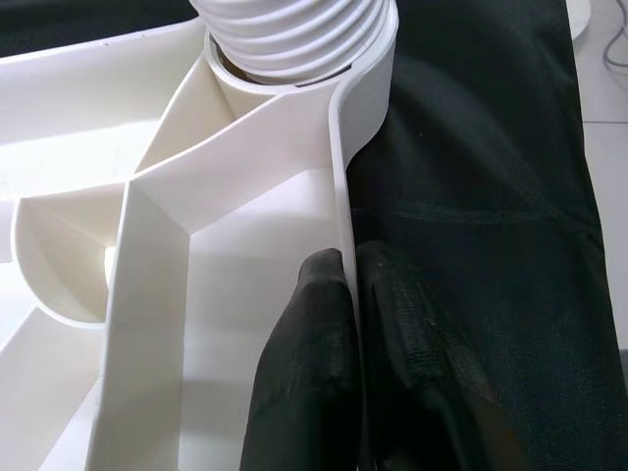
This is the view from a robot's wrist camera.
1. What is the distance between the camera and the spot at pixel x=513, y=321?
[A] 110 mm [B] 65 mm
A
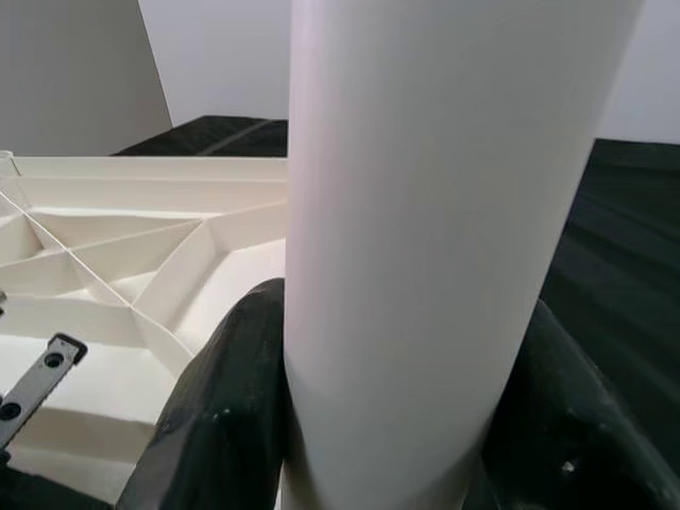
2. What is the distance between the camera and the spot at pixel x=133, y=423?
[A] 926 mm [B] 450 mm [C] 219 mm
C
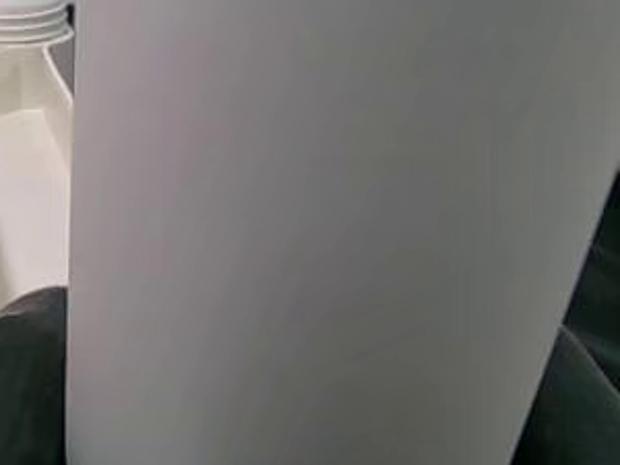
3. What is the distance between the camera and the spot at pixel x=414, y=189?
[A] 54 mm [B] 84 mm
A
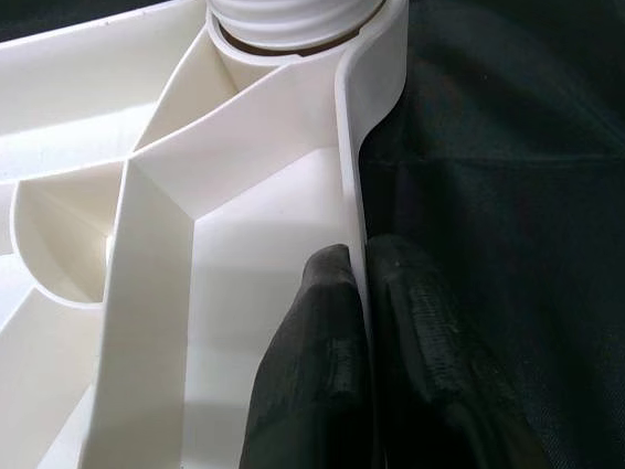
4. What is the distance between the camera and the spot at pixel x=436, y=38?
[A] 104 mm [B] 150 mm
B
